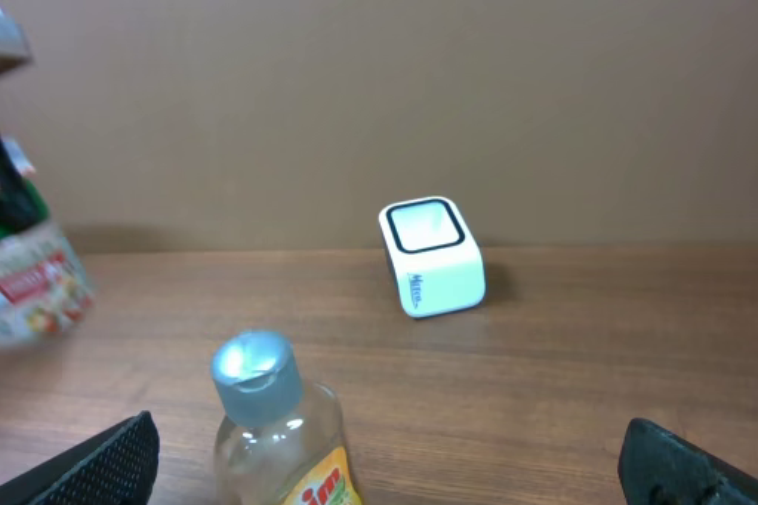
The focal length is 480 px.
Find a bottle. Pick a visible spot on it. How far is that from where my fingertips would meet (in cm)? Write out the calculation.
Where the fingertips would meet: pixel (387, 441), depth ≈ 9.5 cm
Bottle: pixel (286, 483), depth ≈ 18.6 cm
Forward = object depth − fingertip depth = 18.6 − 9.5 = 9.1 cm
Right of the fingertips ≈ -4.0 cm
Down from the fingertips ≈ 5.0 cm
Distance = √(forward² + right² + down²) = √(9.1² + (-4.0)² + 5.0²) = 11.1 cm
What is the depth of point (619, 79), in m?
0.506
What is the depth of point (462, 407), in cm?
37.1
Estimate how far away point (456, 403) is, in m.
0.377
